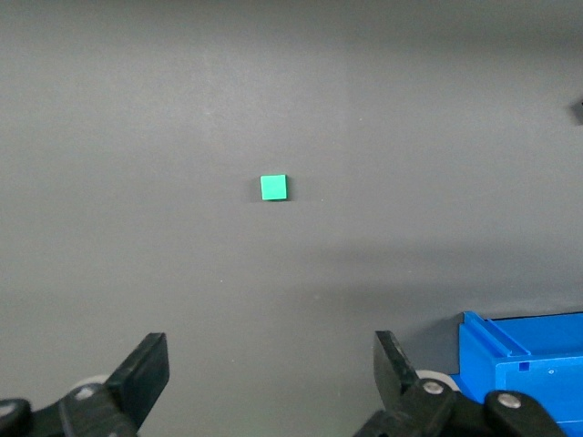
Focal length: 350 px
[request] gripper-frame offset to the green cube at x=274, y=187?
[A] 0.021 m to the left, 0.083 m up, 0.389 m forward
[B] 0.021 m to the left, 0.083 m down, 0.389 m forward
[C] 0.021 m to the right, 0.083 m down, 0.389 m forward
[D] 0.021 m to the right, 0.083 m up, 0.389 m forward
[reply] A
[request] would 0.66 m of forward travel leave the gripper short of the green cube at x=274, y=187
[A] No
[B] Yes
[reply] A
